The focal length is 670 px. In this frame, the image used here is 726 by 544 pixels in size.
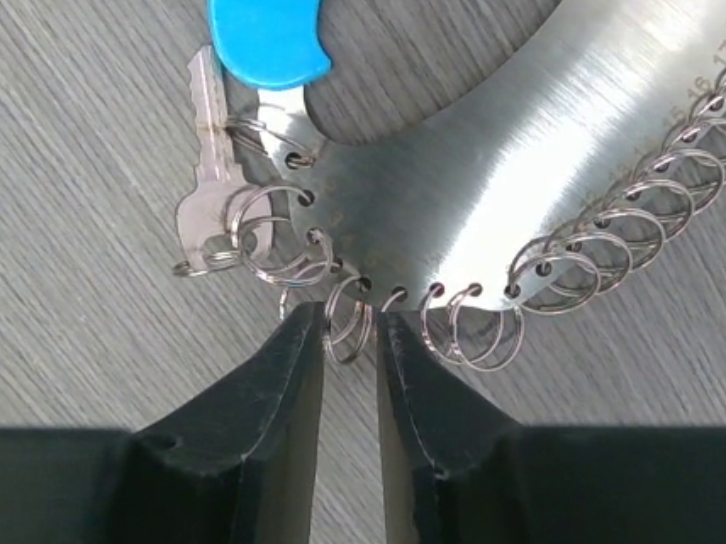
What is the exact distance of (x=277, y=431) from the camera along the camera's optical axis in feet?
0.26

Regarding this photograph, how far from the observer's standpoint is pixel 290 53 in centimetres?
15.3

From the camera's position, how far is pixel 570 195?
0.17 metres

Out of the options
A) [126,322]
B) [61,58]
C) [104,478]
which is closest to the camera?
[104,478]

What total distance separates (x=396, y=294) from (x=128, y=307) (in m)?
0.07

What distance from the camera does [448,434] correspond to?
78 mm

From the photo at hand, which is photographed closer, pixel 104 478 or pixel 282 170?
pixel 104 478

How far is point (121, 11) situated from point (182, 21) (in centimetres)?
1.4

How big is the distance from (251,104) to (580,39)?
81mm

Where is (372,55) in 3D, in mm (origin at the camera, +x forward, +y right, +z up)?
(157, 2, 52)

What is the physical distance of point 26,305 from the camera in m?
0.17

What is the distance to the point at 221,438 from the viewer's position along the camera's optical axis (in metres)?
0.08

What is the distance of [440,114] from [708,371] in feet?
0.34

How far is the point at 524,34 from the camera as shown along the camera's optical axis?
0.16 metres

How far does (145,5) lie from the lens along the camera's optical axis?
150mm

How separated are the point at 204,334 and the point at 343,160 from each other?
59 mm

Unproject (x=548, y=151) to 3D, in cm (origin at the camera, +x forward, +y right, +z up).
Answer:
(16.5, 4.6, 3.0)

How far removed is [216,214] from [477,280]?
0.07 m

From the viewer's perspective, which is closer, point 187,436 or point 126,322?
point 187,436

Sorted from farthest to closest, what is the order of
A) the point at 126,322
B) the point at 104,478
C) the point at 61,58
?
the point at 126,322 > the point at 61,58 > the point at 104,478

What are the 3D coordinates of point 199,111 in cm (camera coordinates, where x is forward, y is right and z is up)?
(15.8, -3.9, 3.9)

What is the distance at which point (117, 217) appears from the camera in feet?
0.54
